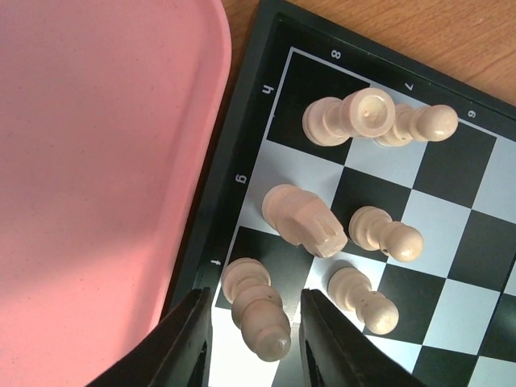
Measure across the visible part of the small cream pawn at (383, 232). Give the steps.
True size ≈ 2.7 cm
Edge pixels: (350, 221), (422, 246)
Size in pixels = sqrt((422 - 350)^2 + (246 - 221)^2) = 76 px
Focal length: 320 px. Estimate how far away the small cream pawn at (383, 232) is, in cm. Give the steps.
Depth = focal length * true size / size in pixels = 320 * 2.7 / 76 = 11.4 cm
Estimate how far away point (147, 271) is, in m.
0.120
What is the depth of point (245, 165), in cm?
11.0
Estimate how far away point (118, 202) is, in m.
0.116
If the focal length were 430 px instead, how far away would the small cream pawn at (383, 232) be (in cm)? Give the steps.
Depth = focal length * true size / size in pixels = 430 * 2.7 / 76 = 15.3 cm
